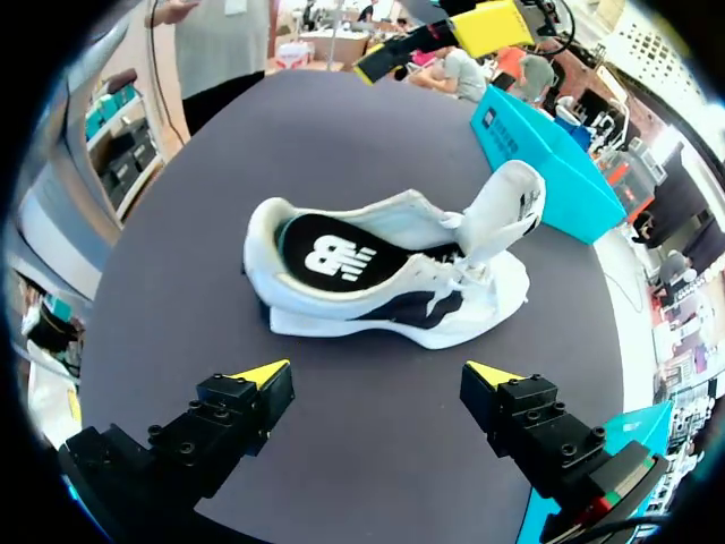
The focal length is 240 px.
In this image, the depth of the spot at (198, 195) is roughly 26.2 centimetres.
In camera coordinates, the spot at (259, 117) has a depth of 37.4 centimetres.
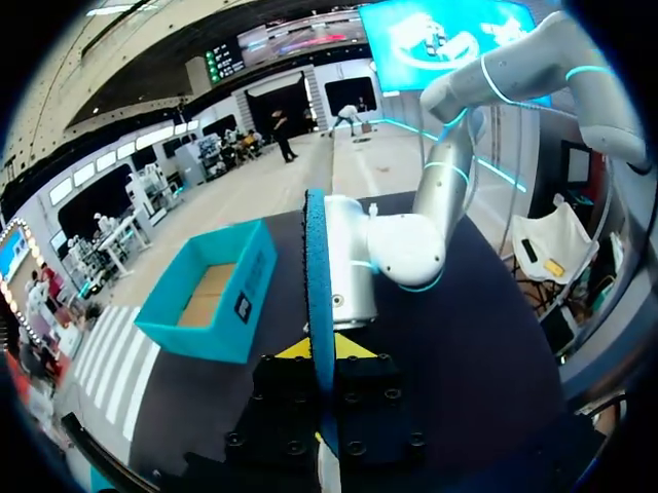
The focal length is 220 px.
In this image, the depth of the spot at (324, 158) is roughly 439.2 centimetres.
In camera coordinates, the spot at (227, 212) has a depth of 332.6 centimetres.
